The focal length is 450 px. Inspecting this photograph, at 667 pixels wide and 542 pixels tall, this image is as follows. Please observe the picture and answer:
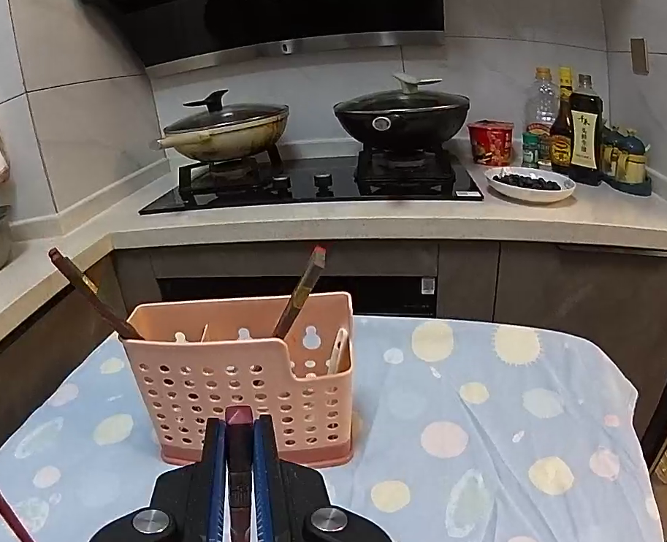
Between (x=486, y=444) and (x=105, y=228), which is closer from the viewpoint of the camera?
(x=486, y=444)

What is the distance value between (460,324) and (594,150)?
72.9cm

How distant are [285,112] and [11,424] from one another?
913 millimetres

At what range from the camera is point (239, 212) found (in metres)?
0.90

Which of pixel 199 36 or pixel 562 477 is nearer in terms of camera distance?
pixel 562 477

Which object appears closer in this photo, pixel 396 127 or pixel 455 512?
pixel 455 512

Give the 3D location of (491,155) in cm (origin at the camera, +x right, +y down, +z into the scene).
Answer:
(42.7, -31.0, 113.3)

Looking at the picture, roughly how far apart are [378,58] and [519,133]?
46.2 centimetres

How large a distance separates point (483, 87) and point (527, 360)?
974 mm

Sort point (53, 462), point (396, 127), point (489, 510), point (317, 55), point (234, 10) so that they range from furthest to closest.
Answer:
1. point (317, 55)
2. point (234, 10)
3. point (396, 127)
4. point (53, 462)
5. point (489, 510)

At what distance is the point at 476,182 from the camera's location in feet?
3.21

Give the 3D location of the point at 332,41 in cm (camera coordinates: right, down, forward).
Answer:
(2.3, -64.1, 115.5)

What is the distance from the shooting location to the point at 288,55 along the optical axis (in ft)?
4.07

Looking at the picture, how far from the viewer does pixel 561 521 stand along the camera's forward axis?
305mm

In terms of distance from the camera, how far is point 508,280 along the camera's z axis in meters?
0.83

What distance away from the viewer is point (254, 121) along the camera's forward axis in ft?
3.27

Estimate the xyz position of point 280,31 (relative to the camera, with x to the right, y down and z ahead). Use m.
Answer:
(-0.117, -0.669, 1.135)

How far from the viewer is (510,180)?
35.67 inches

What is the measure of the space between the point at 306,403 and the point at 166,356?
118 millimetres

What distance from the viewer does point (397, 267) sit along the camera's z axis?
2.797ft

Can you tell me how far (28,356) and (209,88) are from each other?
3.243 feet

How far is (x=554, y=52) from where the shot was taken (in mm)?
1122

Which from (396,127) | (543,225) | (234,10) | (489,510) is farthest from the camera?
(234,10)
